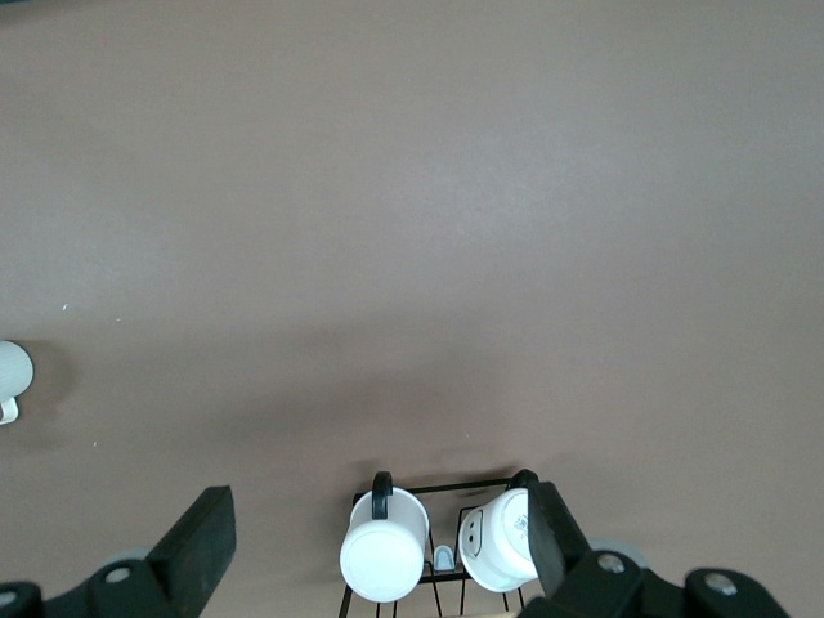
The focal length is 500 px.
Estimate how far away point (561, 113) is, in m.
0.589
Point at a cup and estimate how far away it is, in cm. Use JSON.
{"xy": [16, 363], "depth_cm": 63.2}
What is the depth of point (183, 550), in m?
0.116
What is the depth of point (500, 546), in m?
0.495
